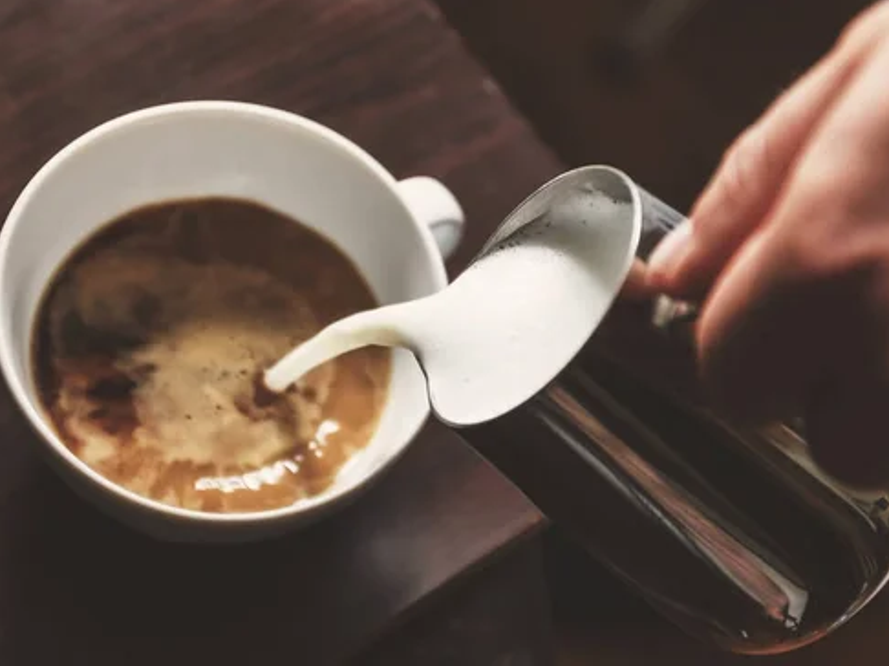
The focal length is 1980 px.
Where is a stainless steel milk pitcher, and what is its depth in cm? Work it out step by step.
Pixel: (703, 474)
Endpoints: (498, 233), (831, 628)
Apparent span = √((831 - 498)² + (628 - 233)²) = 517 px
True span ≈ 8.9 cm
Distance from the camera = focal length × true span / apparent span = 1980 × 8.9 / 517 = 34.1 cm
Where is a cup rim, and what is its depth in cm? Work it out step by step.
Pixel: (17, 375)
Endpoints: (152, 511), (203, 101)
Apparent span = √((203 - 152)² + (511 - 101)²) = 413 px
True span ≈ 8.3 cm
Distance from the camera = focal length × true span / apparent span = 1980 × 8.3 / 413 = 39.8 cm
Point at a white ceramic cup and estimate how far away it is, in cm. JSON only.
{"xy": [244, 172], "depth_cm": 46.0}
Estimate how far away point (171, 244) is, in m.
0.46
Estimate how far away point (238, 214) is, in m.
0.47
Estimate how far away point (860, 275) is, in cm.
31.0
